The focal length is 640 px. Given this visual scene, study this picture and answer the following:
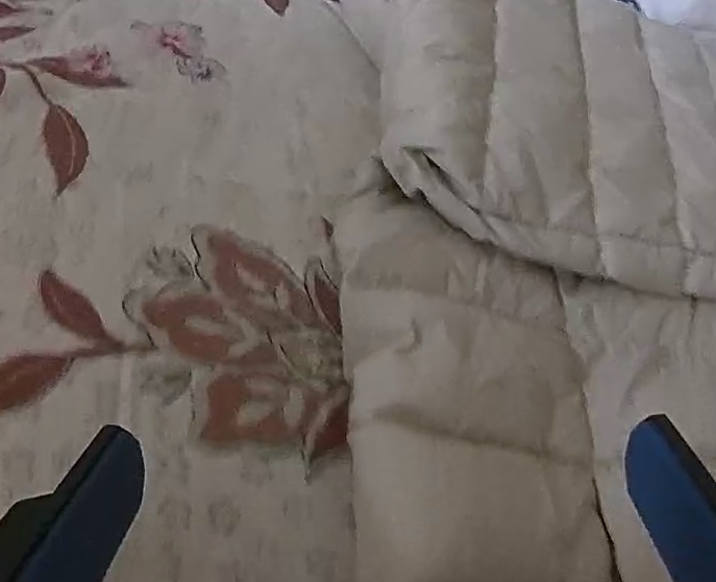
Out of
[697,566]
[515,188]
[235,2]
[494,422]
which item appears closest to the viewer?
[697,566]

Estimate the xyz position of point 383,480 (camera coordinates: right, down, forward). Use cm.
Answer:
(0.5, 4.2, 13.8)

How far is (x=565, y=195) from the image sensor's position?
21.0 centimetres

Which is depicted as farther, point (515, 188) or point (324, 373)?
point (515, 188)

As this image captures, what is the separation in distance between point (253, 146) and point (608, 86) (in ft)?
0.49

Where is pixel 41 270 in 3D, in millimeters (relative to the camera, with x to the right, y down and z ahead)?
(-82, -4, 152)

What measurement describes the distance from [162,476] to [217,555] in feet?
0.07

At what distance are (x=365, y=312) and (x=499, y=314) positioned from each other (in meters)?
0.04

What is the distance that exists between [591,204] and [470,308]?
67mm

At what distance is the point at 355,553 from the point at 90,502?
2.86 inches

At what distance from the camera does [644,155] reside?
0.23 m

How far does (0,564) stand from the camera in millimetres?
70

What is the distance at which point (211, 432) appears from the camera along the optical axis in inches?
5.91

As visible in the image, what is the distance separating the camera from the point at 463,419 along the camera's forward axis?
0.16 meters

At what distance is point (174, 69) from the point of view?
21.6 cm

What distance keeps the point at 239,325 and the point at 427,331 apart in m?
0.05

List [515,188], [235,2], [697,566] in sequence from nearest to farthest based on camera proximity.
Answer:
[697,566] < [515,188] < [235,2]

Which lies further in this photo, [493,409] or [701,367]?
[701,367]

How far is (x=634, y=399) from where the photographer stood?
0.607ft

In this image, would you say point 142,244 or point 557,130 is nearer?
point 142,244

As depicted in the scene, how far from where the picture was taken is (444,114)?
0.20m

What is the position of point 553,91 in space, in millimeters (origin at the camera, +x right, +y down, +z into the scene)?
(75, -76, 230)

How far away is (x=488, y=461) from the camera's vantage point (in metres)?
0.15
